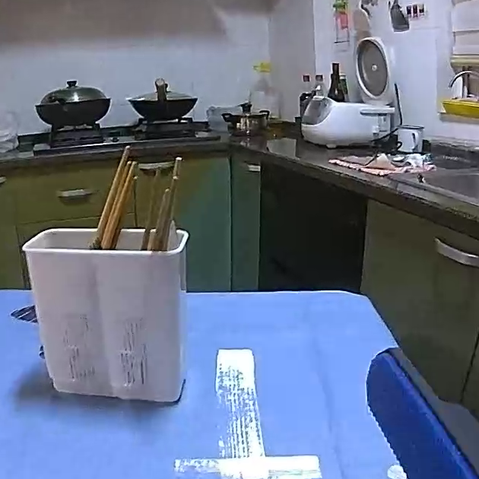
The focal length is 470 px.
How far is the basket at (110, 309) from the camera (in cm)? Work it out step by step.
True size: about 13.9 cm
Opposite edges: (36, 313), (185, 316)
Size in the image = sqrt((185 - 36)^2 + (316 - 313)^2) = 149 px
Depth = focal length * true size / size in the image = 470 * 13.9 / 149 = 43.8 cm
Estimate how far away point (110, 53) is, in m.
2.180
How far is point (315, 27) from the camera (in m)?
1.924
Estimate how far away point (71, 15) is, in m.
2.080
